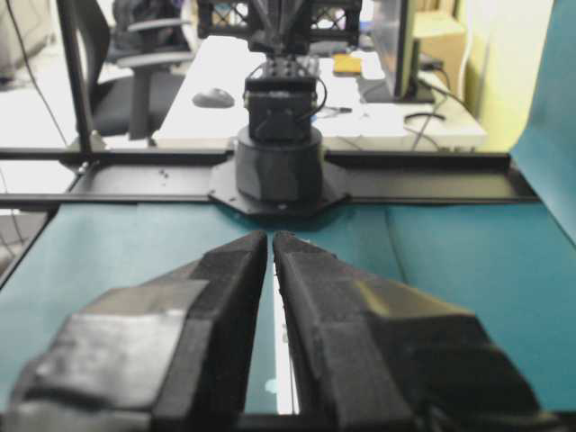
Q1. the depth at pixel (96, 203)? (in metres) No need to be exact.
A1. 0.81 metres

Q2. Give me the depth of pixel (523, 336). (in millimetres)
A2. 570 millimetres

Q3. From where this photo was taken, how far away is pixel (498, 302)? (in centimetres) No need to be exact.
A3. 62 centimetres

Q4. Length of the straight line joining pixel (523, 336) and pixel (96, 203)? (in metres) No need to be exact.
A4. 0.56 metres

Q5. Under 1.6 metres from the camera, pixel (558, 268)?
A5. yes

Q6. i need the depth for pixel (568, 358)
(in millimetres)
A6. 543 millimetres

